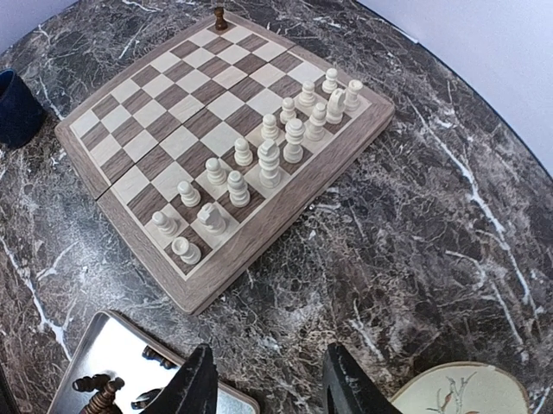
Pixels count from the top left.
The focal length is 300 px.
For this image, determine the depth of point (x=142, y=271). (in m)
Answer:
I'd estimate 0.253 metres.
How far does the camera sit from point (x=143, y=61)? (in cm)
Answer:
The depth is 32.6 centimetres.
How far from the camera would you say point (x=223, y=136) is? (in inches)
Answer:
That's 10.8 inches.
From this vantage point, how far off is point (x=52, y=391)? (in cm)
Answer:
Close to 20.5 centimetres.
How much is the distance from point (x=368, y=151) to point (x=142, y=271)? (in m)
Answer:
I get 0.254 metres.
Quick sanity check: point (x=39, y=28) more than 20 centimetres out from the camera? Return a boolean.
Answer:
True
